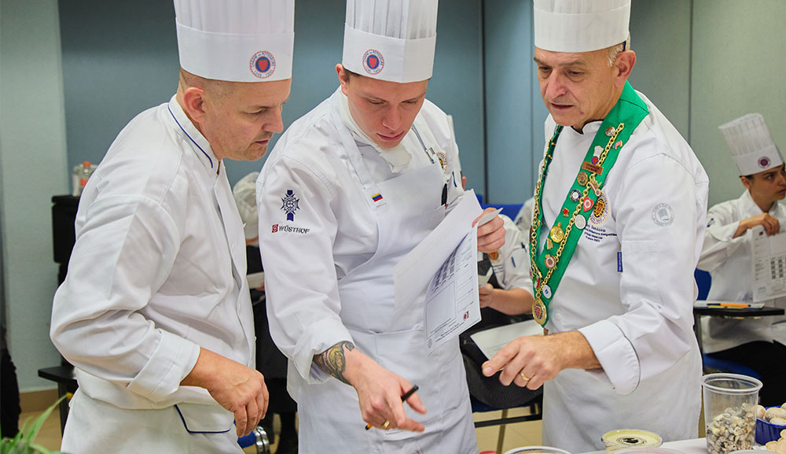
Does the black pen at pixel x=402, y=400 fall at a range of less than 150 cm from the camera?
No.

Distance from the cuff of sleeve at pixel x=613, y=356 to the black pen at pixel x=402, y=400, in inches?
19.0 in.

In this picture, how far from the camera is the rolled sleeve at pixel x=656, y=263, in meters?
2.393 m.

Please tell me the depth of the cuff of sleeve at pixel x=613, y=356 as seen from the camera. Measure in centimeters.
234.6 cm.

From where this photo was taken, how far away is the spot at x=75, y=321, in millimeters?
2151 mm.

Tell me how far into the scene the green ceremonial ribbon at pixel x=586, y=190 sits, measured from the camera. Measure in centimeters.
261.6 cm.

